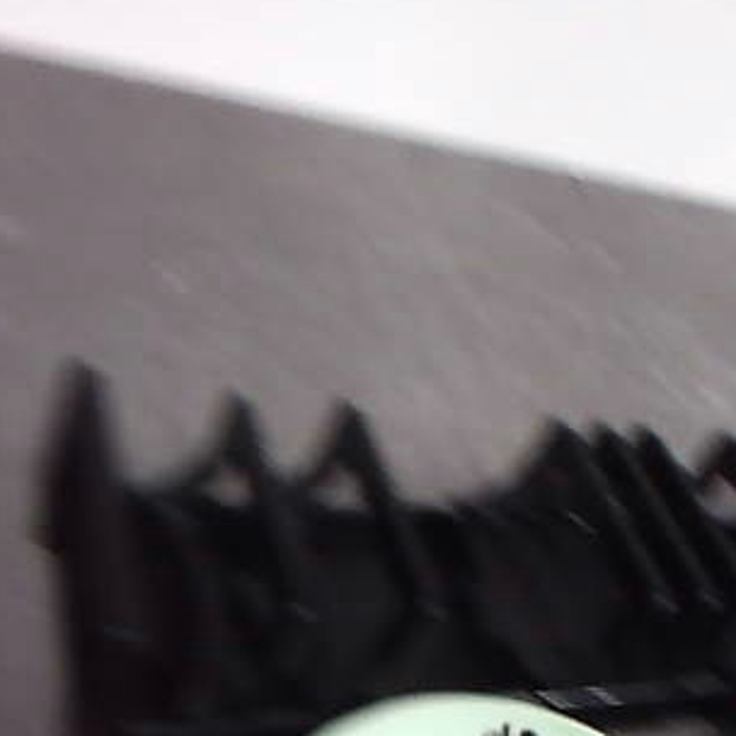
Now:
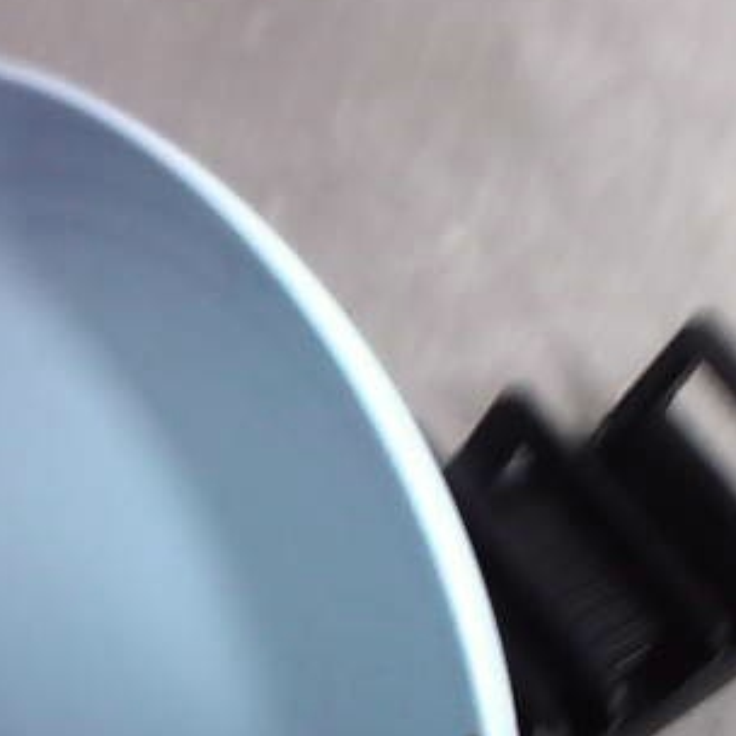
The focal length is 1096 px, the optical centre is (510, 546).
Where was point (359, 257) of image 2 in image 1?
[645, 397]
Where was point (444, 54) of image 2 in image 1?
out of view
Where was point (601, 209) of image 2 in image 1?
out of view
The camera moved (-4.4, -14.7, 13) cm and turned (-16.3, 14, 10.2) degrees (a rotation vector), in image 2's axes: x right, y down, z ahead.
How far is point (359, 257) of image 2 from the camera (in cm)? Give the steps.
Same point in image 1: (645, 397)
Lens distortion: small
Corrected for the turn = (645, 397) rotated by (16.3, -14, -10.2) degrees = (314, 57)
Disparity in y = 57 − 257 = -200 px
Pixels from centre = 57 − 546 = -489 px
Depth = (focal length × move down − pixels from centre × move ahead) ÷ disparity = (1096 × (-14.7) − (-489) × 13) ÷ (-200) = (-16111.2 − (-6357)) ÷ (-200) = -9754.2 ÷ (-200) = 48.8 cm
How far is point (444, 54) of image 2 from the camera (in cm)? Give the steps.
Same point in image 1: out of view, so can't triangulate
Depth by eye ≈ 61.5 cm
